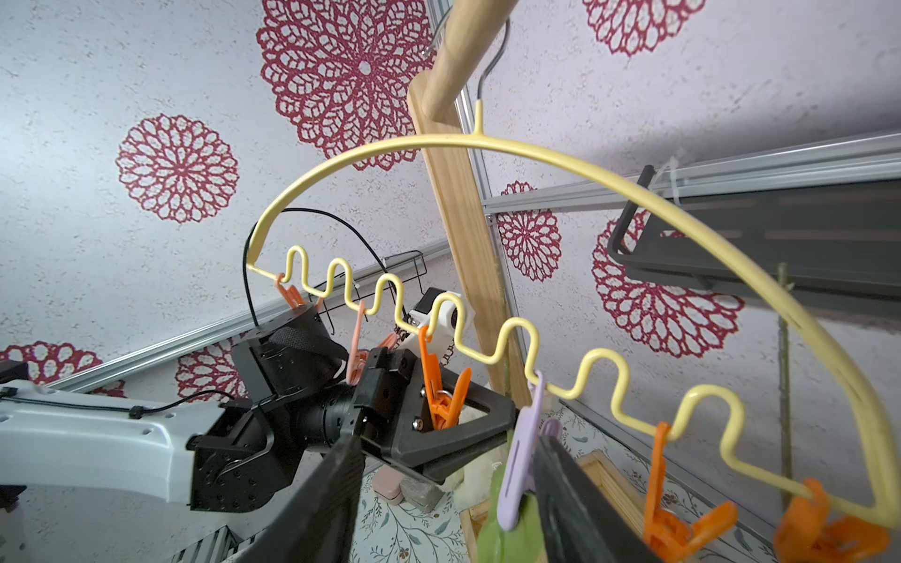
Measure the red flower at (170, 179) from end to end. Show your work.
Physical size ≈ 16.6 cm
Endpoints: (151, 211), (204, 125)
Size in the image = sqrt((204 - 151)^2 + (211 - 125)^2) = 101 px
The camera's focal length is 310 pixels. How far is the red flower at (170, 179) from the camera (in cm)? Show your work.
Depth = focal length * physical size / size in the image = 310 * 16.6 / 101 = 51.0 cm
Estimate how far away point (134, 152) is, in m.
0.52
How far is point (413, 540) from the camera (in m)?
0.50
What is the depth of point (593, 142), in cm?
46.4
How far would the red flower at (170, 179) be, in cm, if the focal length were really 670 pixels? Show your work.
Depth = focal length * physical size / size in the image = 670 * 16.6 / 101 = 110.1 cm
